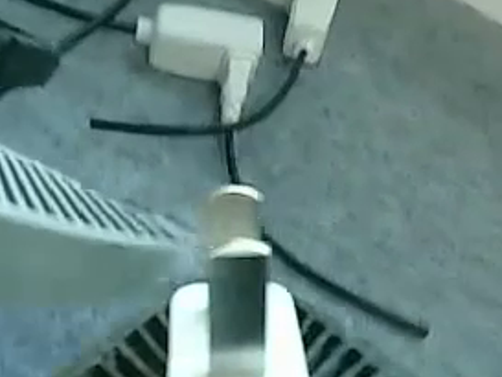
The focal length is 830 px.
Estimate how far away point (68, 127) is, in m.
0.341
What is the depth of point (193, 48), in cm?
36.8
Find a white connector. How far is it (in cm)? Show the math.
Pixel: (195, 43)
Edge pixels: (137, 35), (252, 74)
Span in pixels = sqrt((252 - 137)^2 + (74 - 35)^2) = 121 px
Real span: about 5.5 cm
Depth = focal length * real span / span in pixels = 830 * 5.5 / 121 = 37.7 cm
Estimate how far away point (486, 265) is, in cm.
35.8
